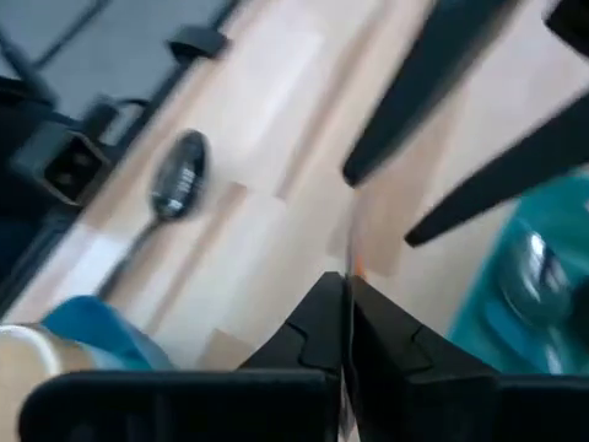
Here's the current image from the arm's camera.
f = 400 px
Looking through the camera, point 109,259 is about 11.4 inches away.
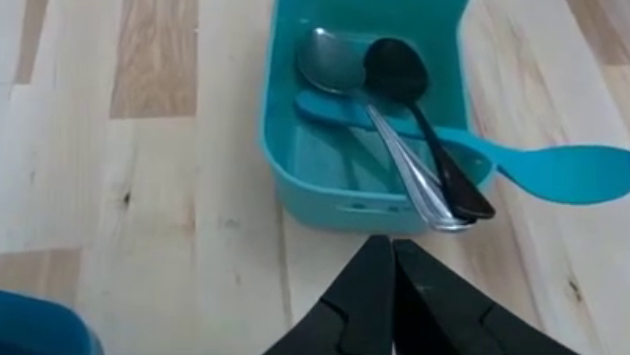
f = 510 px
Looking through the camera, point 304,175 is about 10.8 inches away.
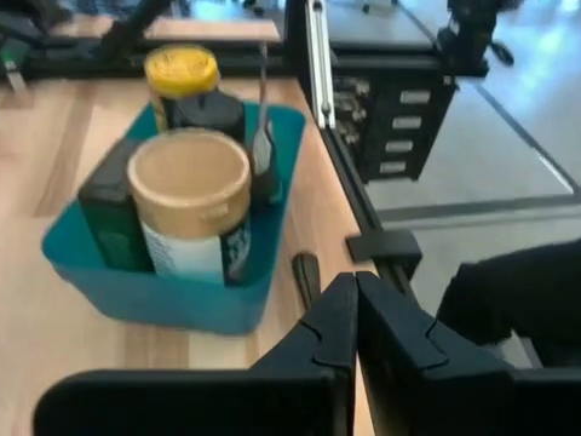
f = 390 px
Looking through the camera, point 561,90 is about 92.9 inches away.
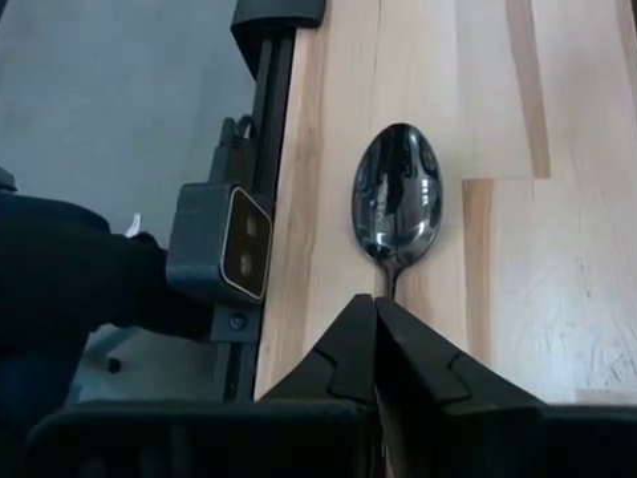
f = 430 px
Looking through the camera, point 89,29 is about 60.6 inches away.
